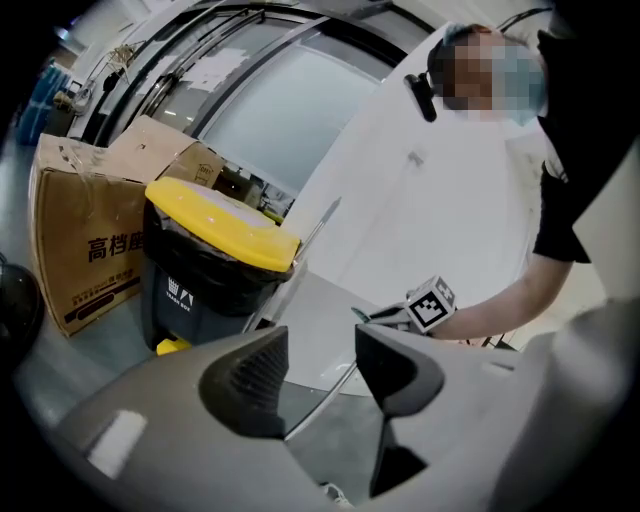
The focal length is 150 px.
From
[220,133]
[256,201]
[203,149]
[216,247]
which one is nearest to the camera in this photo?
[216,247]

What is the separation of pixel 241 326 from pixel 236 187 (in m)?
1.106

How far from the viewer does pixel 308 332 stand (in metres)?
0.484

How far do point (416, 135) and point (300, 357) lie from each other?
116.4cm

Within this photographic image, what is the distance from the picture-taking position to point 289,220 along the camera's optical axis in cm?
58.2

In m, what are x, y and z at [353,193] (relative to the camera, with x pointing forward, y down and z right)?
(0.608, -0.263, 0.134)

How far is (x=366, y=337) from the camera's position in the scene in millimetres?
99

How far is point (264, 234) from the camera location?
28.3 centimetres

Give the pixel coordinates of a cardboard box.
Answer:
(90, 250)

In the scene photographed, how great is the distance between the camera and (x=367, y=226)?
0.648 metres

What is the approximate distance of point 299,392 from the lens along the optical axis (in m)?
0.510

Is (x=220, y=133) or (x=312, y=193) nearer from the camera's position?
(x=312, y=193)

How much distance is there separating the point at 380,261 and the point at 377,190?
329 millimetres

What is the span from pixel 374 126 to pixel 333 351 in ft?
3.231

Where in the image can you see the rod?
[321,400]

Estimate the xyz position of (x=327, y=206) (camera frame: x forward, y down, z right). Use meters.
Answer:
(0.596, -0.198, 0.022)

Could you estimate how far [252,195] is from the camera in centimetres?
115.2

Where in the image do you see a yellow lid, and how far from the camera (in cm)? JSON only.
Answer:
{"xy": [216, 225], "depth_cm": 21.5}

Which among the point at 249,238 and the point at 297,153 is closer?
the point at 249,238

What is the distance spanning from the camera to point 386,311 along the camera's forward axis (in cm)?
34.8
